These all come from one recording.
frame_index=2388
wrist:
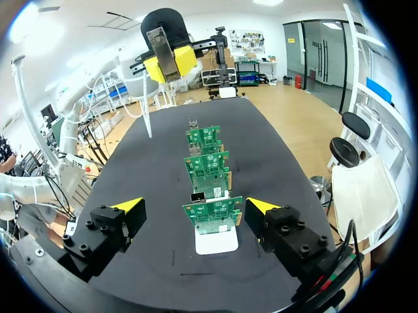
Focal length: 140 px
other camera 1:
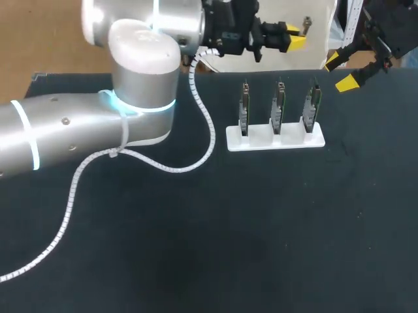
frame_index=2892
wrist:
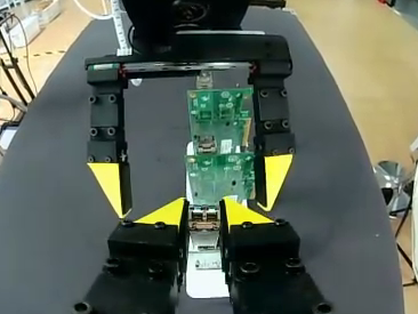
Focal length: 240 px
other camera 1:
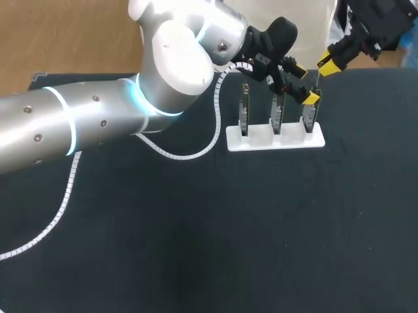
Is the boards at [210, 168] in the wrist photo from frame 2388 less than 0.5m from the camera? yep
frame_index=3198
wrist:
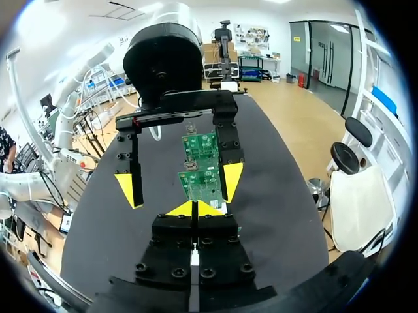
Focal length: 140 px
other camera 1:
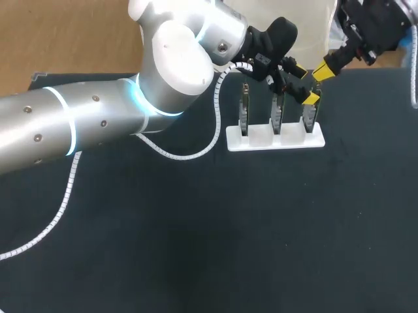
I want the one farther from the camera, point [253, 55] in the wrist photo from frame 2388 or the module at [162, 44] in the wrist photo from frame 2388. point [253, 55] in the wrist photo from frame 2388
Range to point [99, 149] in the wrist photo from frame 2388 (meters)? 1.37
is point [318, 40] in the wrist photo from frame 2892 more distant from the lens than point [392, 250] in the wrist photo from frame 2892 yep
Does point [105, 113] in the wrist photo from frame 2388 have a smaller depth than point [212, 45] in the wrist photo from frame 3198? nope
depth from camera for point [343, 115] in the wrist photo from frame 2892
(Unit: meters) 0.40
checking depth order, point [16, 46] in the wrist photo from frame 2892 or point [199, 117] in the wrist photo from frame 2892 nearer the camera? point [199, 117] in the wrist photo from frame 2892
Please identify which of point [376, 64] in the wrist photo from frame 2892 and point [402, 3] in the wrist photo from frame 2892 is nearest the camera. point [376, 64] in the wrist photo from frame 2892
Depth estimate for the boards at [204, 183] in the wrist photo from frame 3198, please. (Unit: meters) 0.19
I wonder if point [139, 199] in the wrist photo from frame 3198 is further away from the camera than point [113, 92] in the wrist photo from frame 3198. nope
